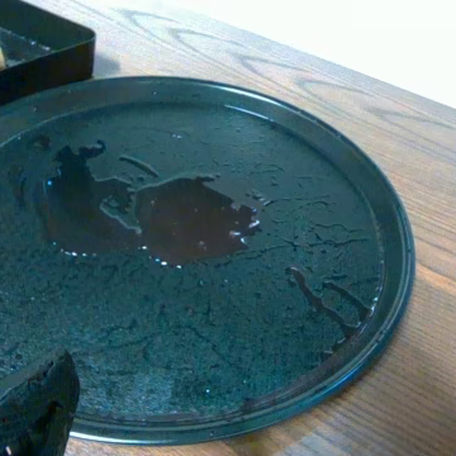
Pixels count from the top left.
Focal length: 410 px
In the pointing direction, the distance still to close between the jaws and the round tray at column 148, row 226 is 0.204 m.
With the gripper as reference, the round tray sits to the left.
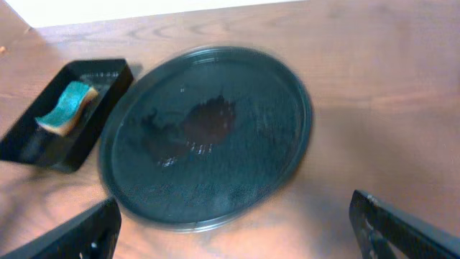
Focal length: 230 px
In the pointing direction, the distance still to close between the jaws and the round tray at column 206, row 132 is 0.277 m.
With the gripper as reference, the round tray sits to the left.
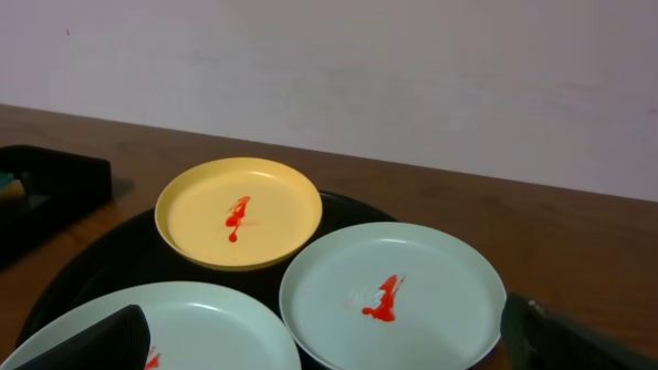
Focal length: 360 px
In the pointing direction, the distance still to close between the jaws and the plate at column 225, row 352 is 0.127 m.
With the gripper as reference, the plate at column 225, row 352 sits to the left.
